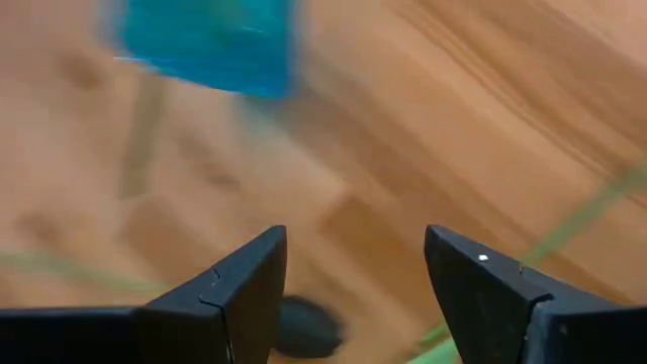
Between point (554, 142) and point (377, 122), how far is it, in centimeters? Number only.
10.6
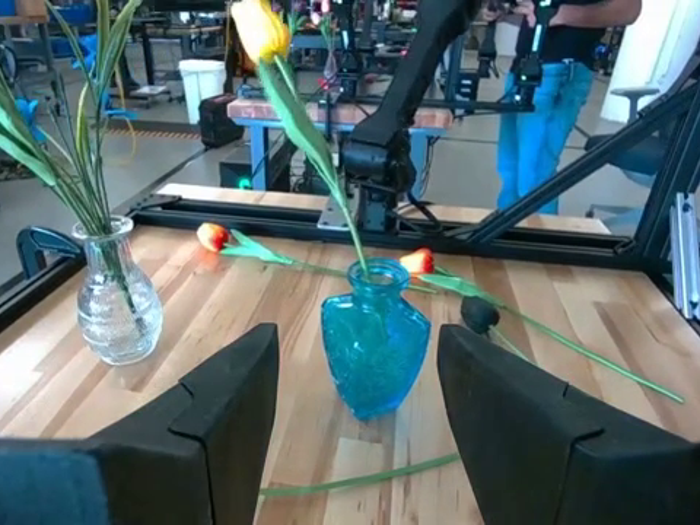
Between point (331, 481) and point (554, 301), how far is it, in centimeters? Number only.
36.8
